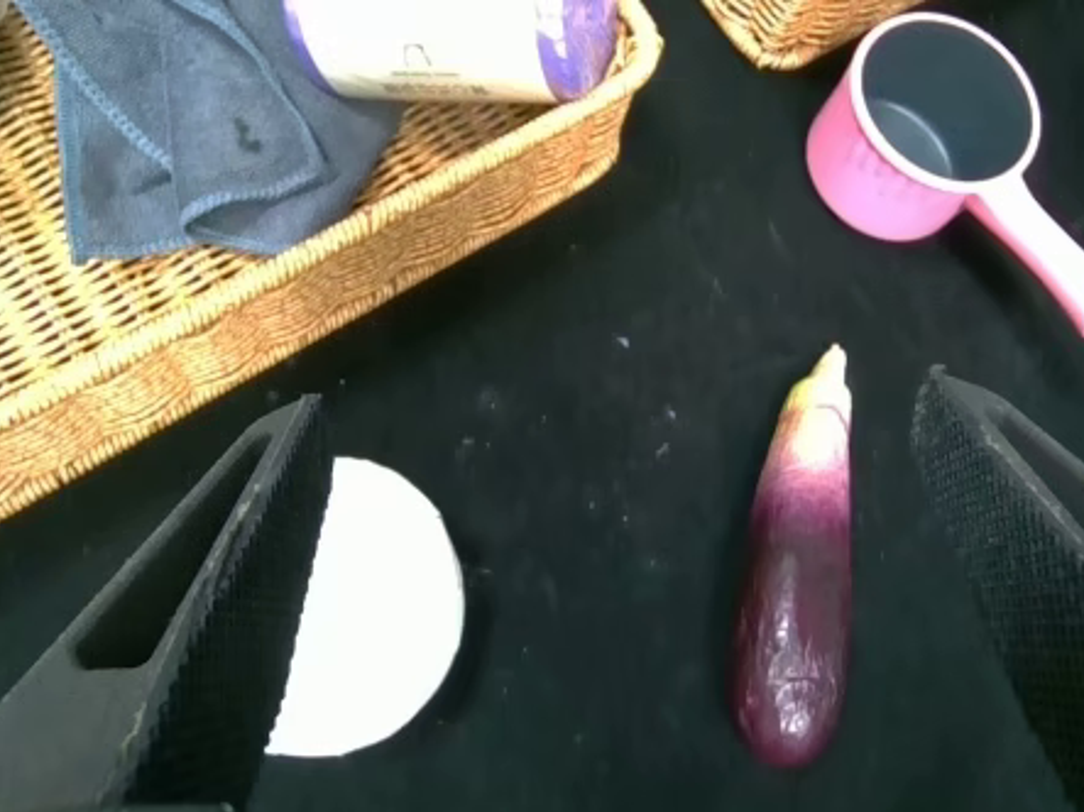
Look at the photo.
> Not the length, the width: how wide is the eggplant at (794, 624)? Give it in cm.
I'd say 3.6 cm.
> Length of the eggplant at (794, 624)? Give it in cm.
Around 14.4 cm long.
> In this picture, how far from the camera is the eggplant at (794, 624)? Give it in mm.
Approximately 277 mm.
